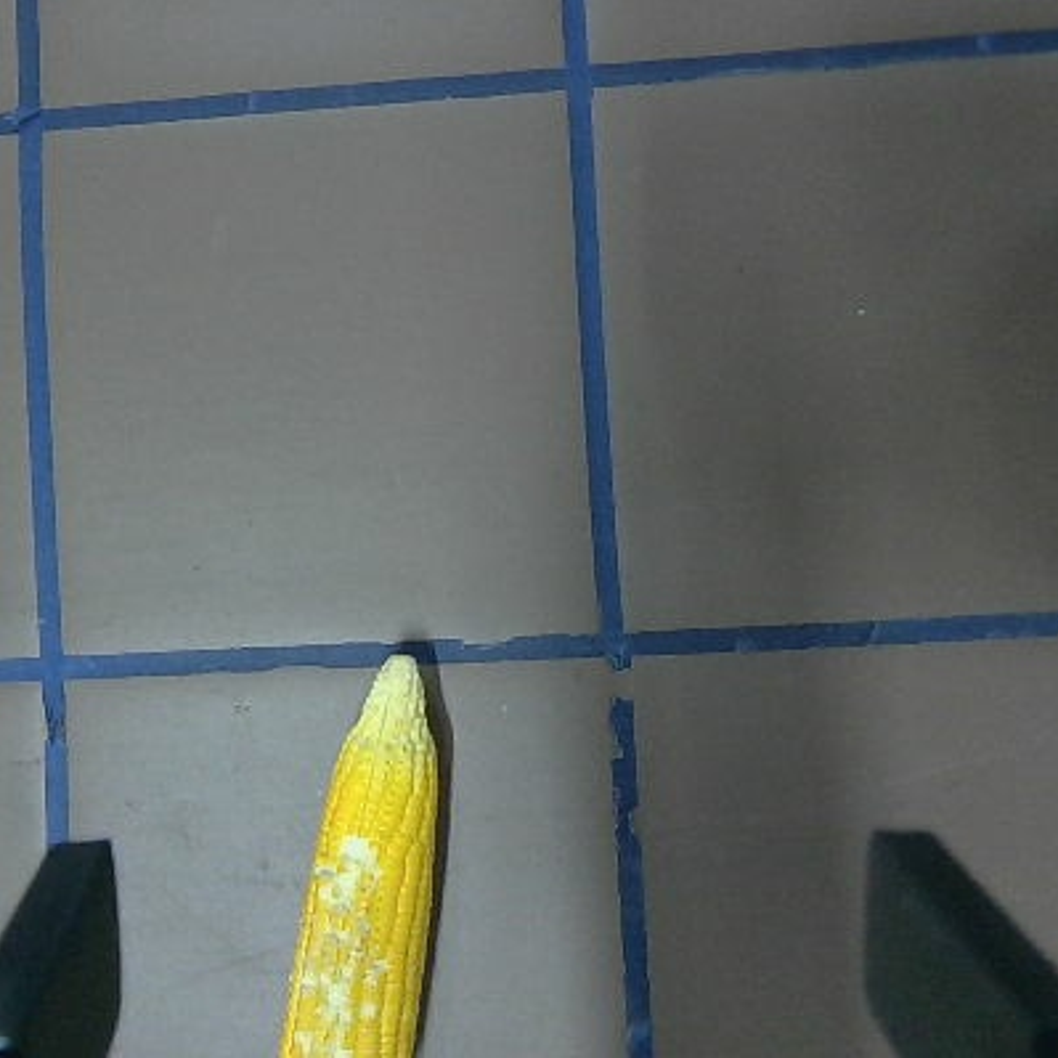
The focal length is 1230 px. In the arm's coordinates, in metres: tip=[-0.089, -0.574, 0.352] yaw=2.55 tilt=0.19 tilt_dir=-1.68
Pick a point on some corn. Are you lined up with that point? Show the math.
Corn: at (359, 971)
Where the gripper would land: (492, 612)
Error right in the image: about -0.053 m
Error up in the image: about -0.132 m
Image right, in the arm's axes = (cos(yaw), sin(yaw)) = (cos(2.55), sin(2.55)) = (-0.830, 0.558)
Image up, in the arm's axes = (-sin(yaw), cos(yaw)) = (-0.558, -0.830)
Move = error right * image right + error up * image up = -0.053 * (-0.830, 0.558) + (-0.132) * (-0.558, -0.830) = (0.118, 0.080) m
Target = tip + move = (-0.089, -0.574) + (0.118, 0.080) = (0.029, -0.494) m
Length of the move = sqrt(0.118^2 + 0.080^2) = 0.143 m
Lined up (within 0.02 m)? 0.143 >= 0.02, so no
